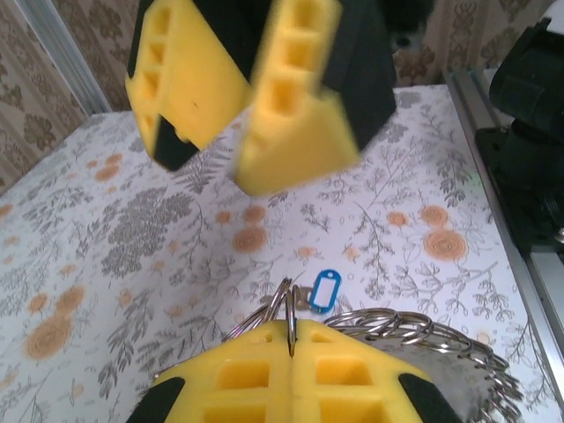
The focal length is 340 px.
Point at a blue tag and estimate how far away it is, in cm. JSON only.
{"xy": [328, 282], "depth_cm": 32.5}
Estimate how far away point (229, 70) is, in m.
0.14
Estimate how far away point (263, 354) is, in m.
0.07
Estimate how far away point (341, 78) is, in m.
0.09
